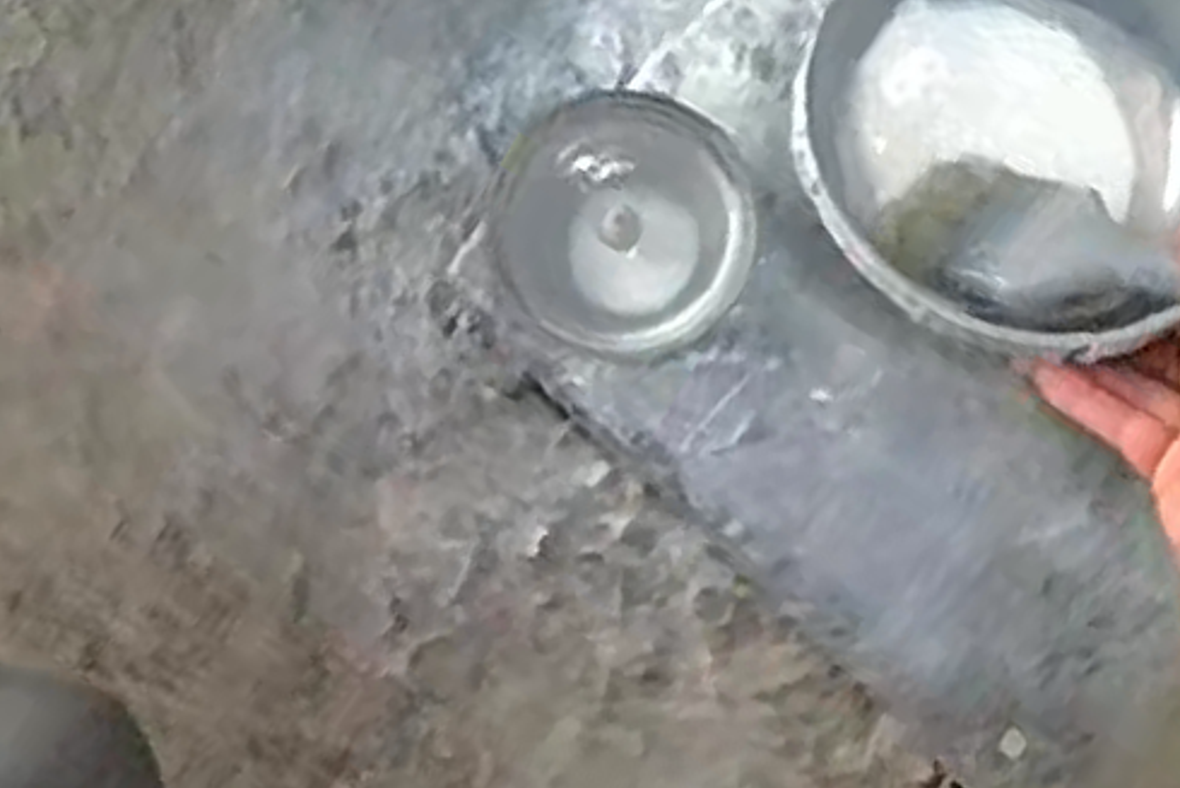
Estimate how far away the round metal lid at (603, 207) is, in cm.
58.8
